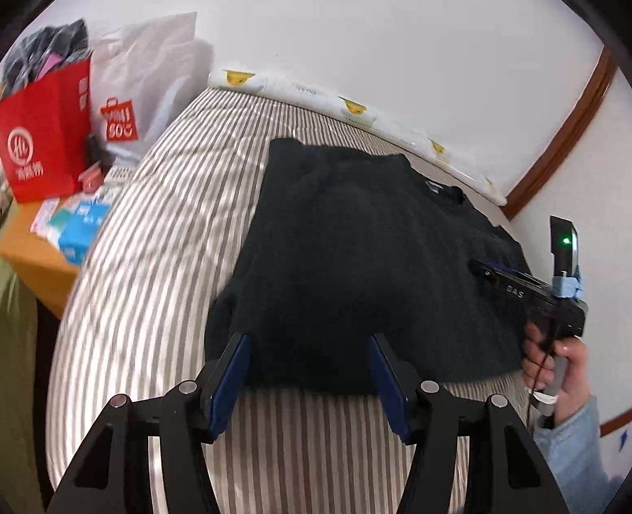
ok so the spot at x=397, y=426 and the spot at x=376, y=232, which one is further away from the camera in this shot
the spot at x=376, y=232
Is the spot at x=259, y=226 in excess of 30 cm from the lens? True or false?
false
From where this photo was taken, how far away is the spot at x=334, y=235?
21.3 cm
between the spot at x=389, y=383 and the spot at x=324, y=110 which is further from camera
the spot at x=324, y=110
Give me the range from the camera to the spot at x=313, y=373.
14.5 cm
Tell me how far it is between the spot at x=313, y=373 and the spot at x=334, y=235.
11.4 cm
